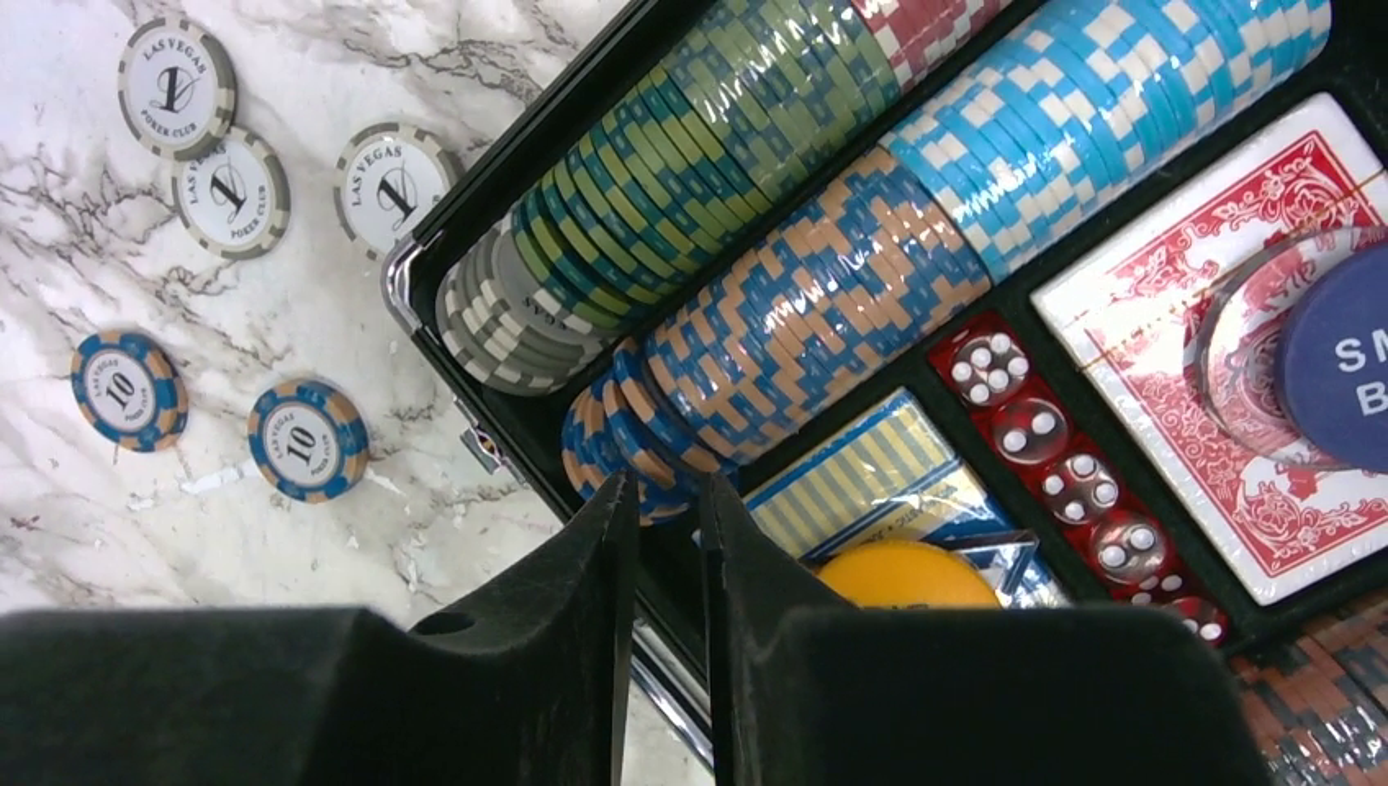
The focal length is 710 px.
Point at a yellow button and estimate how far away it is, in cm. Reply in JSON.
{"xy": [894, 573], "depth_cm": 16.2}
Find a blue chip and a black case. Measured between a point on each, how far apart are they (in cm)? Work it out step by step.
Blue chip: pixel (1333, 347), depth ≈ 13.8 cm
Black case: pixel (1346, 74), depth ≈ 13.3 cm
Gap across the image ≈ 5.1 cm
Depth gap = 13.8 - 13.3 = 0.5 cm
Total distance = √(gap across the image² + depth gap²) = √(5.1² + 0.5²) = 5.1 cm
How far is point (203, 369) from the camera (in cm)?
23.5
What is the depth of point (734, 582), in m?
0.087
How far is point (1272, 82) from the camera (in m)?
0.127
